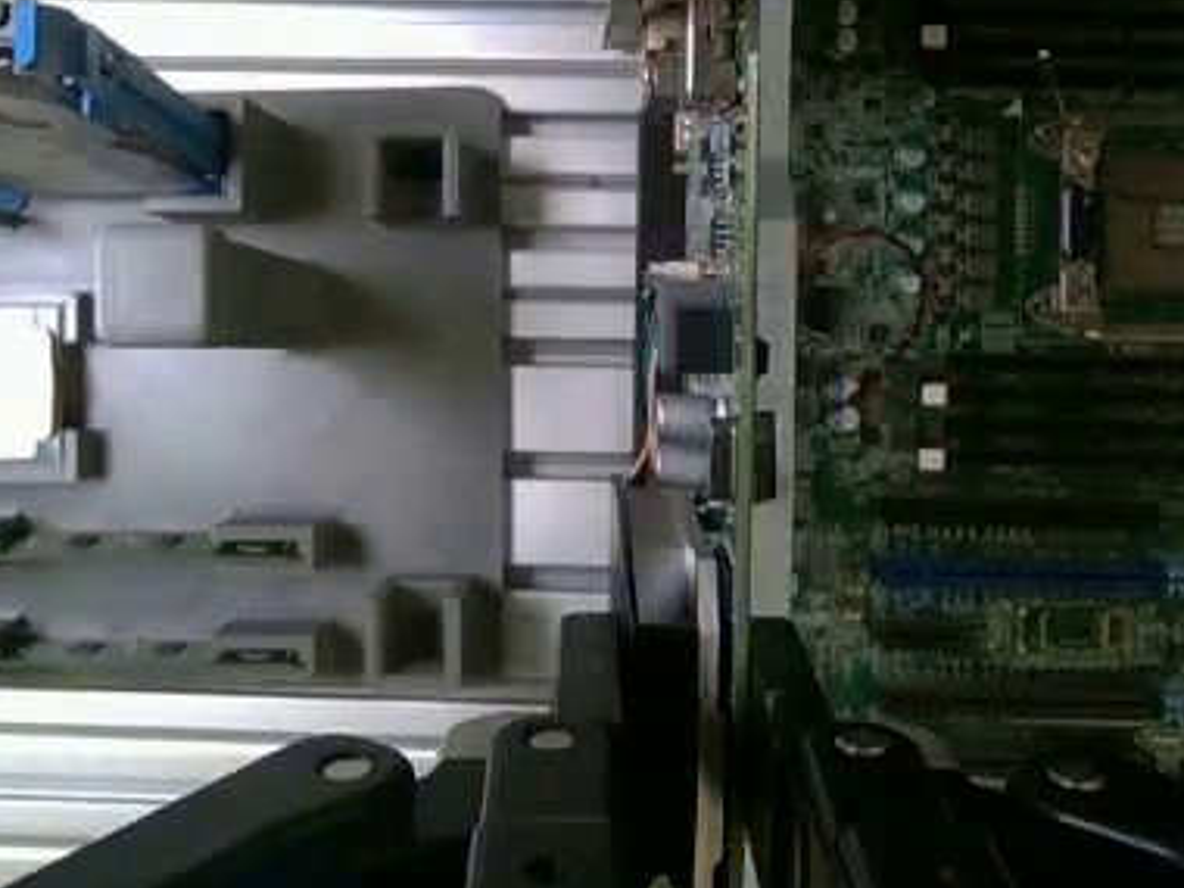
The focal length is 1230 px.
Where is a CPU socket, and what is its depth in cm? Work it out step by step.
Location: (1179, 207)
Opposite edges: (1173, 110), (1173, 338)
Size in the image = 338 - 110 = 228 px
Actual size: about 7.5 cm
Distance = focal length * actual size / size in the image = 1230 * 7.5 / 228 = 40.5 cm
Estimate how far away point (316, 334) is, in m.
0.418
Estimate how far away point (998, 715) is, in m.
0.402
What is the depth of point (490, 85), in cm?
43.3
